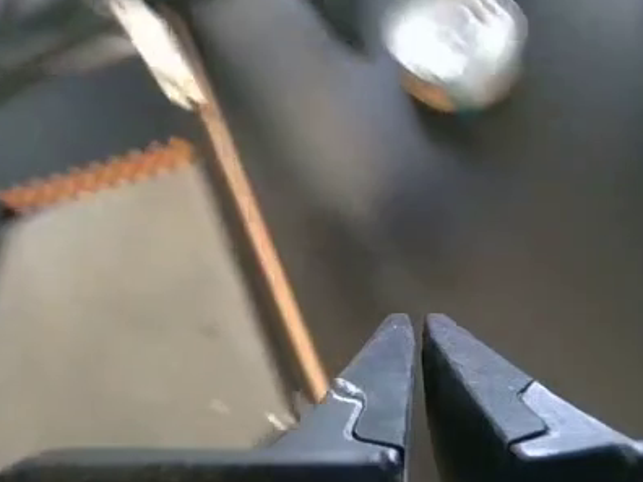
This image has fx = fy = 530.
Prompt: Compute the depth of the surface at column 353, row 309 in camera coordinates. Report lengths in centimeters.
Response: Depth: 33.8 centimeters.

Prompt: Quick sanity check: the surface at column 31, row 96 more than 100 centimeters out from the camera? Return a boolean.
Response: false

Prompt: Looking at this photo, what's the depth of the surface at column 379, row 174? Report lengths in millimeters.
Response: 373 millimeters from the camera.

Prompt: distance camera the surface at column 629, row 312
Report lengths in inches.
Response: Estimated at 11.2 inches.

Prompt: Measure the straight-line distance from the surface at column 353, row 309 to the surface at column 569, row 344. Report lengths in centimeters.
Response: Estimated: 13.2 centimeters.

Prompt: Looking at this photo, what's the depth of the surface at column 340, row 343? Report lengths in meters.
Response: The camera is 0.332 meters from the surface at column 340, row 343.

